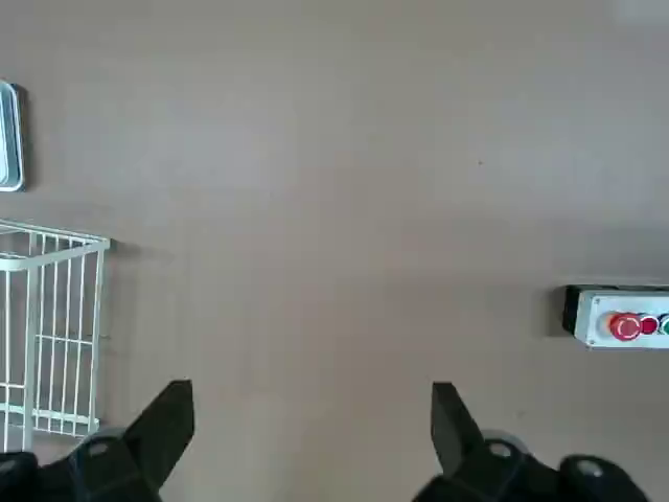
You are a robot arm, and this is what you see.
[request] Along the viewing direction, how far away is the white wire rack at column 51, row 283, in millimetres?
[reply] 612 millimetres
